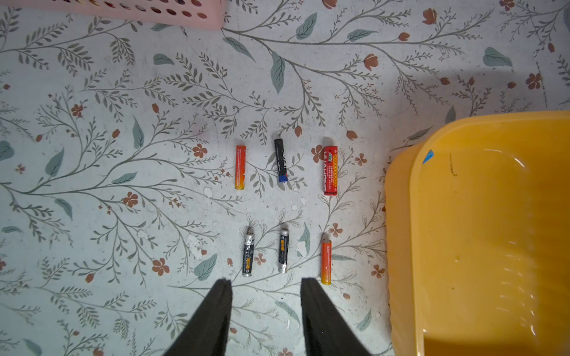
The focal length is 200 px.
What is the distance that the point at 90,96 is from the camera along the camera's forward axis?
0.217 meters

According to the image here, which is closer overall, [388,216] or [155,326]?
[388,216]

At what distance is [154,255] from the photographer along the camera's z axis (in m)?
0.220

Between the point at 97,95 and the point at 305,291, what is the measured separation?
0.902 feet

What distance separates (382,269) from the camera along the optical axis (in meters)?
0.217

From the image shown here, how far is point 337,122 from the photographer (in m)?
0.215

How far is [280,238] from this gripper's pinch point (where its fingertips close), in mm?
119

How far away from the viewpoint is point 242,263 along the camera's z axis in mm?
219

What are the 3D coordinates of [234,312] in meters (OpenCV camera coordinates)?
(-0.040, 0.139, 0.216)

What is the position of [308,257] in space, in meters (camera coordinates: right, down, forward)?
(0.040, 0.084, 0.218)

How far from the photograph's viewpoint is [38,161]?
0.220m

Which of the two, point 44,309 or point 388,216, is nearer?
point 388,216

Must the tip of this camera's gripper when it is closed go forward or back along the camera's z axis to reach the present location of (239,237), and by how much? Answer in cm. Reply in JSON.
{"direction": "forward", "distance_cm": 12.4}

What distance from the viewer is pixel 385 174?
0.215m

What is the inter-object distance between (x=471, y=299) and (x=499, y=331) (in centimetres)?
3.9

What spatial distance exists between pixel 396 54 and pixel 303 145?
0.133 meters

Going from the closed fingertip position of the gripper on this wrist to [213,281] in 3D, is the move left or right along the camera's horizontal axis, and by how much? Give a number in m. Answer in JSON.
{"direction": "left", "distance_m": 0.063}

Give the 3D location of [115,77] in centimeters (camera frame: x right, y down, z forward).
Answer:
(-16.9, -10.1, 21.6)

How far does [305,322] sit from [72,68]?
314 mm

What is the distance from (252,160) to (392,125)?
0.156 meters

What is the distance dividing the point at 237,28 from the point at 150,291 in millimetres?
285

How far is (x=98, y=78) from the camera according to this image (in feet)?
0.711

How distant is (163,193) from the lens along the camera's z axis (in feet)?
0.719

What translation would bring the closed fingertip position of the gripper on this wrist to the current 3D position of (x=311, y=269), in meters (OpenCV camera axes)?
(0.043, 0.046, 0.123)
